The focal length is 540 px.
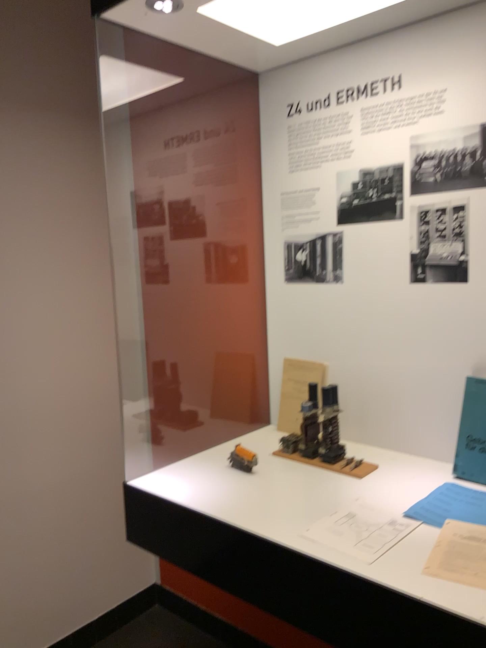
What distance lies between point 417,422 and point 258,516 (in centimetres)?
52

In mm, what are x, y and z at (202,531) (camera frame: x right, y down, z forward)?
(-83, 451, 1140)

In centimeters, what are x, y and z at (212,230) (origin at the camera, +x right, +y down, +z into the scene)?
(-10, -30, 187)

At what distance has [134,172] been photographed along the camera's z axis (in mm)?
2094

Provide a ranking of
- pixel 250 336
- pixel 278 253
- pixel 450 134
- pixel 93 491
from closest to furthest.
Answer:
1. pixel 450 134
2. pixel 278 253
3. pixel 250 336
4. pixel 93 491

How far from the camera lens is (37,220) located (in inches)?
72.7

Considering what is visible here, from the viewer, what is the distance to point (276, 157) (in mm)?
1642

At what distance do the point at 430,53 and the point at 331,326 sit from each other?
73 centimetres

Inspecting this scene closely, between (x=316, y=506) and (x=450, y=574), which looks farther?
(x=316, y=506)

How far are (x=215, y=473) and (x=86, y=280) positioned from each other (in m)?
0.98

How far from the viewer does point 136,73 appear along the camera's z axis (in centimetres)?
204

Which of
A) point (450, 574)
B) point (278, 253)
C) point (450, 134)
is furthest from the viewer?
point (278, 253)

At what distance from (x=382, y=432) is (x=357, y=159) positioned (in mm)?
740

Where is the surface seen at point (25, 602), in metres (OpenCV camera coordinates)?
(-0.75, 0.99, 1.88)

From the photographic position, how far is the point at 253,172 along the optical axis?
1.73 meters

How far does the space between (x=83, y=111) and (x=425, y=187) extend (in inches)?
50.8

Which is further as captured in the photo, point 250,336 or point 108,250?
point 108,250

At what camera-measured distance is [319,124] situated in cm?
151

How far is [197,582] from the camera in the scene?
7.09 ft

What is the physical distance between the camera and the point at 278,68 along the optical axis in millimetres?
1574

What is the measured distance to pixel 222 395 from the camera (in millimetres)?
1934

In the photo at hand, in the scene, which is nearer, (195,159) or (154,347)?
(195,159)

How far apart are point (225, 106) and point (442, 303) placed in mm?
963
